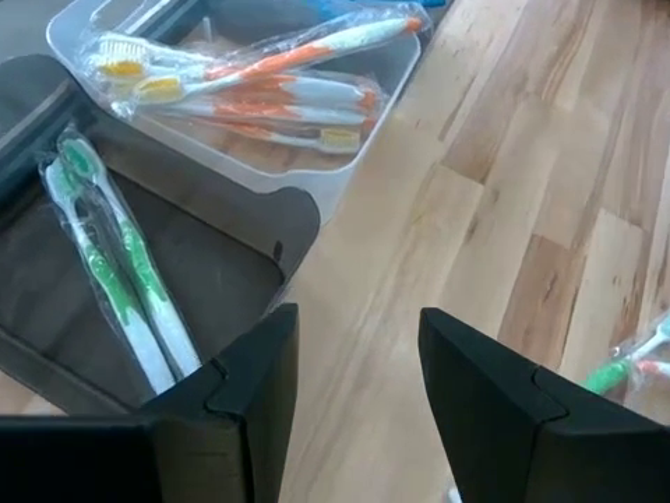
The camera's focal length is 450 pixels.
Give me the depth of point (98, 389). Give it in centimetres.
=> 24.4 centimetres
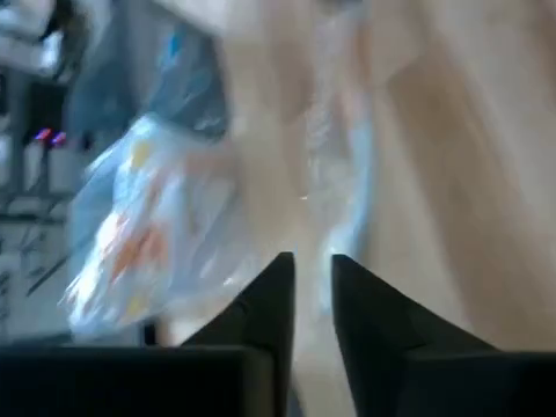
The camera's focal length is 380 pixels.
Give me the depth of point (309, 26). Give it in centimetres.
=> 27.0 centimetres
